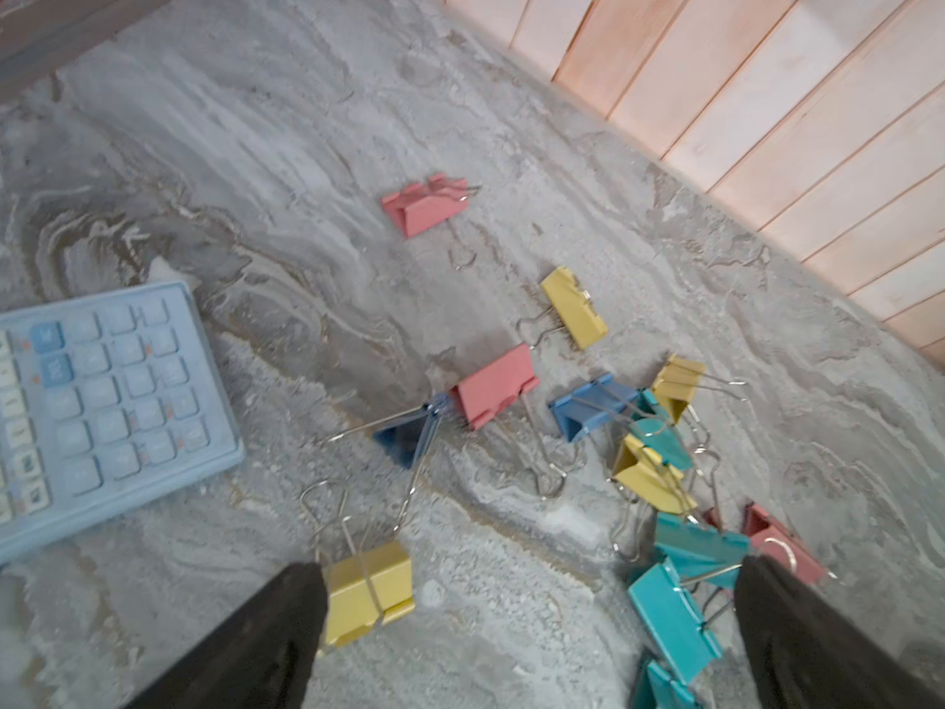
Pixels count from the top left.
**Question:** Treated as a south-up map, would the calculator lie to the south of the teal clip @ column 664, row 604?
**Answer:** yes

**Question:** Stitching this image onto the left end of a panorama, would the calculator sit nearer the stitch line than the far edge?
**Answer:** no

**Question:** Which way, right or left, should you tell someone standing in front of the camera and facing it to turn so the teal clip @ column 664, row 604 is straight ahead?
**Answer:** left

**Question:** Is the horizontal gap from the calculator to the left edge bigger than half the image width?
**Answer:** no

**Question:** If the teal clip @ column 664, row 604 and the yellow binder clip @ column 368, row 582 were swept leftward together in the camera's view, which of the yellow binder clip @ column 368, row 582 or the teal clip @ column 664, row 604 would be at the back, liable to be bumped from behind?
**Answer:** the teal clip

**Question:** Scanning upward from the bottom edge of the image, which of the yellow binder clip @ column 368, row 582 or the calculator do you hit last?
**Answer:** the calculator

